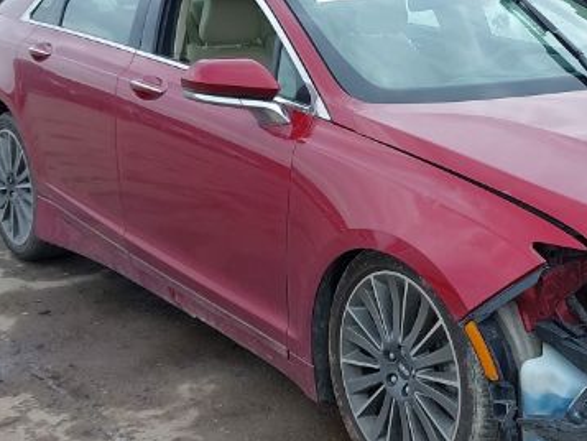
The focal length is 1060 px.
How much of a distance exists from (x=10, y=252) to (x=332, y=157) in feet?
10.2

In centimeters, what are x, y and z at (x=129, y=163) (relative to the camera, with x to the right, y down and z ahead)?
(-63, -22, 427)

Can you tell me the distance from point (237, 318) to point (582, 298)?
138cm

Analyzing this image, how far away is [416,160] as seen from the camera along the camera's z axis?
9.71 feet

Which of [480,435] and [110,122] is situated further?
[110,122]

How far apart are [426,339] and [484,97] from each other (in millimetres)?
847

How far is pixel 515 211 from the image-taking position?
2.69 metres

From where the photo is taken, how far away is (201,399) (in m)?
3.96

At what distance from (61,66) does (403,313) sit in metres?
2.42

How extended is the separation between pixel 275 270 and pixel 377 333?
1.61 ft

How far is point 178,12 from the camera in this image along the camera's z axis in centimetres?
422

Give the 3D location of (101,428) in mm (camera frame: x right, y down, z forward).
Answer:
(-653, 716, 3796)

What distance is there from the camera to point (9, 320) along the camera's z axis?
16.1ft

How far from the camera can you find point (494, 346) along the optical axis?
2721mm

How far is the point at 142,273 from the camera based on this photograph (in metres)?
4.36

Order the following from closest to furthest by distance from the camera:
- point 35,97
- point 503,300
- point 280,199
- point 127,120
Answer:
1. point 503,300
2. point 280,199
3. point 127,120
4. point 35,97

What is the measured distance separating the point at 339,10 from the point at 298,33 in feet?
0.69

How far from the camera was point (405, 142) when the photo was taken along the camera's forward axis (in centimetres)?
302

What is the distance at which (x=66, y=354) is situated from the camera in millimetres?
4462

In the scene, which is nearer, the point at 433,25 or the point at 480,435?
the point at 480,435

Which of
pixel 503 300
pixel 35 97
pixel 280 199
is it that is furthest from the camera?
pixel 35 97

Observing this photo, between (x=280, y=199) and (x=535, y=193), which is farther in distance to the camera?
(x=280, y=199)

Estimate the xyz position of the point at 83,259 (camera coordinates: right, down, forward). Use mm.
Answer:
(-1078, 199, 5721)
